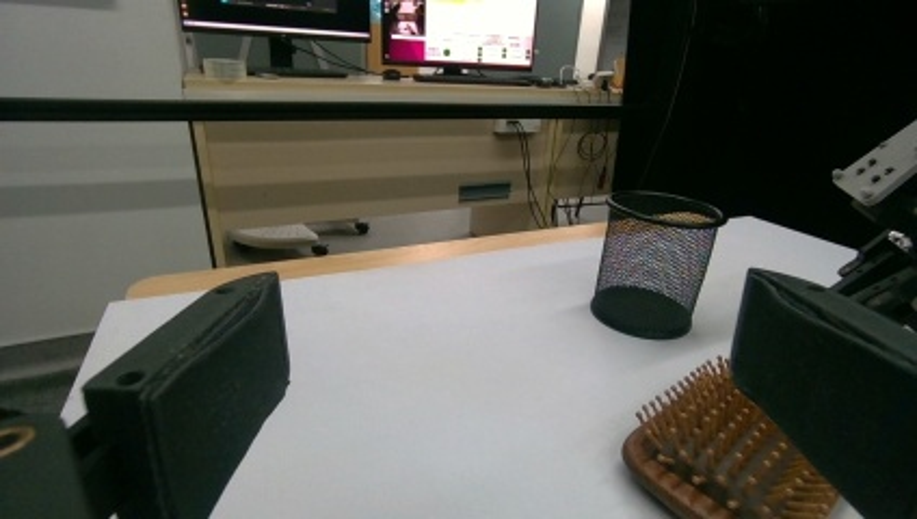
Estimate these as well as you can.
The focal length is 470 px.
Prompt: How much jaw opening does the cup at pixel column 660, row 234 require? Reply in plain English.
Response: Around 7.7 centimeters, I'd say.

